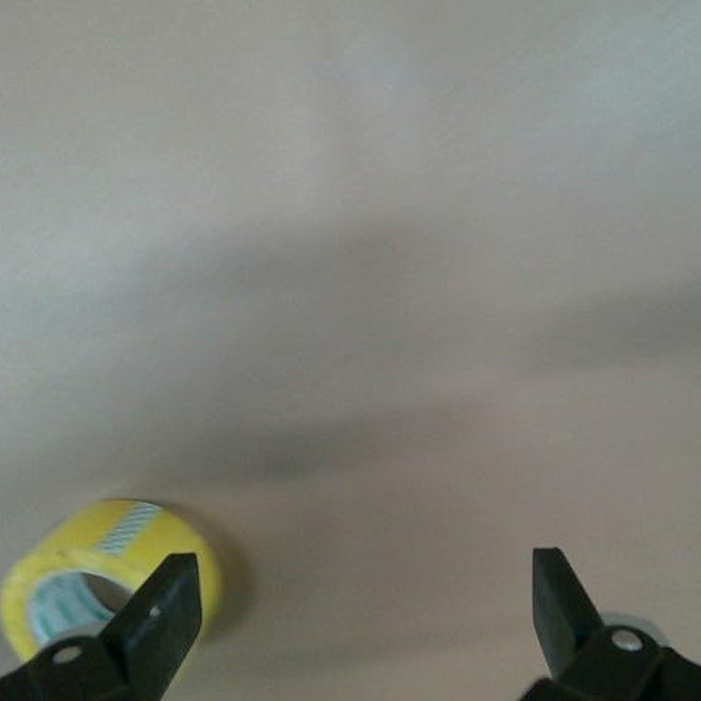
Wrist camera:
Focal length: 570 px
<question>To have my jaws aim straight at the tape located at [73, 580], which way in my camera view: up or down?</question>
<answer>down</answer>
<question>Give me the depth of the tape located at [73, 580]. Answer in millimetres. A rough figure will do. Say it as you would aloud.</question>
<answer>three hundred seven millimetres</answer>
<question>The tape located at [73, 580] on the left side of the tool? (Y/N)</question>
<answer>Y</answer>
